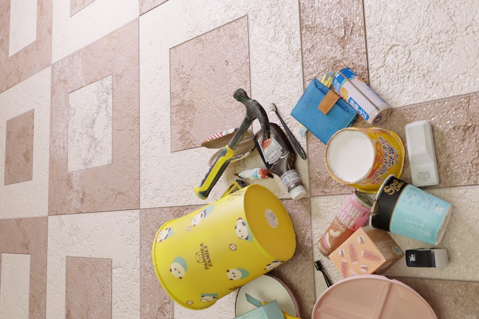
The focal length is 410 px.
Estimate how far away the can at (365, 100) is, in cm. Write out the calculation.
Edge pixels: (337, 73), (385, 120)
True size parallel to the image plane ≈ 13.9 cm
Apparent size = √((385 − 337)² + (120 − 73)²) = 67 px
Distance from the camera = focal length × true size ÷ apparent size = 410 × 13.9 ÷ 67 = 85.1 cm
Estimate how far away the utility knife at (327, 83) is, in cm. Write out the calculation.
Edge pixels: (330, 71), (301, 137)
True size parallel to the image plane ≈ 16.6 cm
Apparent size = √((330 − 301)² + (137 − 71)²) = 72 px
Distance from the camera = focal length × true size ÷ apparent size = 410 × 16.6 ÷ 72 = 94.5 cm
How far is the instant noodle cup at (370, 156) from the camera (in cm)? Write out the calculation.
Edge pixels: (324, 160), (404, 159)
True size parallel to the image plane ≈ 15.8 cm
Apparent size = √((404 − 324)² + (160 − 159)²) = 80 px
Distance from the camera = focal length × true size ÷ apparent size = 410 × 15.8 ÷ 80 = 81.0 cm
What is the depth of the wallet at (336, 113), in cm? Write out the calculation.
Edge pixels: (306, 88), (350, 126)
True size parallel to the image plane ≈ 12.9 cm
Apparent size = √((350 − 306)² + (126 − 88)²) = 58 px
Distance from the camera = focal length × true size ÷ apparent size = 410 × 12.9 ÷ 58 = 91.2 cm
